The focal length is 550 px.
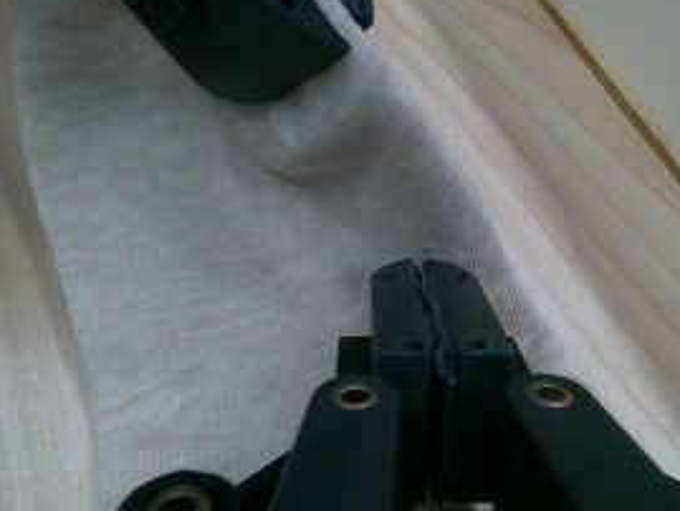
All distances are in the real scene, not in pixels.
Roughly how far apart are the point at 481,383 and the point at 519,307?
1.42 inches

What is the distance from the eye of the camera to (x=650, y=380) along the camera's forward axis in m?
0.115

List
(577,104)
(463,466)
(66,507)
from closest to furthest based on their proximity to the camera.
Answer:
1. (463,466)
2. (66,507)
3. (577,104)

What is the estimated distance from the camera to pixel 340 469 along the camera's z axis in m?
0.054

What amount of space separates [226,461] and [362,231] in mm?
48

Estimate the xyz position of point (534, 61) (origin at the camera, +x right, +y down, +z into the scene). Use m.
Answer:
(0.058, -0.058, 0.161)

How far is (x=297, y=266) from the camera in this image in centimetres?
10.4

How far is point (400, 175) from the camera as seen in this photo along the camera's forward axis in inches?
4.06

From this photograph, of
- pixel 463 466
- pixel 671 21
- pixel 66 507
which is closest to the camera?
pixel 463 466

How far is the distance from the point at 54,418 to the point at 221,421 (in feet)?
0.116

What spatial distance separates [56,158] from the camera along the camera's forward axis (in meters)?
0.115

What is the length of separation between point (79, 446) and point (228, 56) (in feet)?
0.240

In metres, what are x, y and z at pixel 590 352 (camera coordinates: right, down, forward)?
(0.055, 0.021, 0.117)

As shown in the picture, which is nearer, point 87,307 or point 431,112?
point 87,307

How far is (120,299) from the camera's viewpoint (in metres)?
0.100

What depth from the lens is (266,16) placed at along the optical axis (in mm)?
73

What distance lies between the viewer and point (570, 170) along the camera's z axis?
142mm

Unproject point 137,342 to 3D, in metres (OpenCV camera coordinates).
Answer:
(-0.035, 0.015, 0.097)

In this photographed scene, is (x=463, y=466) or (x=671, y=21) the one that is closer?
(x=463, y=466)

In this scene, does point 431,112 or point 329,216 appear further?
point 431,112

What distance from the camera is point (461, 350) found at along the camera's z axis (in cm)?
7.0

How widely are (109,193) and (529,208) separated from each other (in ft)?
0.314
